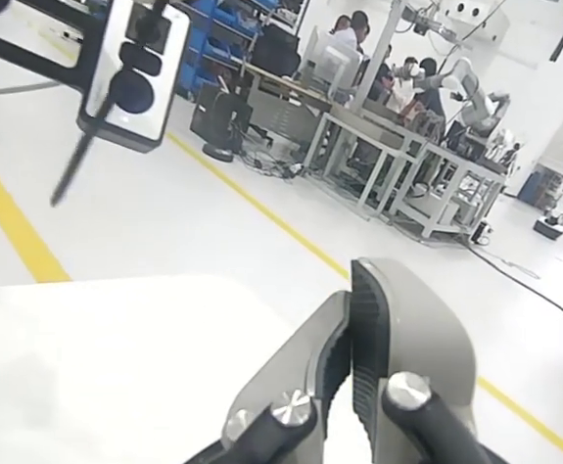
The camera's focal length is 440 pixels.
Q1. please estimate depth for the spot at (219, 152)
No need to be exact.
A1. The distance between the lens and the spot at (219, 152) is 376 cm.

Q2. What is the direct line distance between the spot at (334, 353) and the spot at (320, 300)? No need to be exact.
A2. The estimated distance from the spot at (320, 300) to the spot at (334, 353) is 211 cm.

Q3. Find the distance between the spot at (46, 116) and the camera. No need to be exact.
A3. The z-distance from the camera to the spot at (46, 116) is 296 cm.

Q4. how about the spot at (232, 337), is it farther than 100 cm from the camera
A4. no

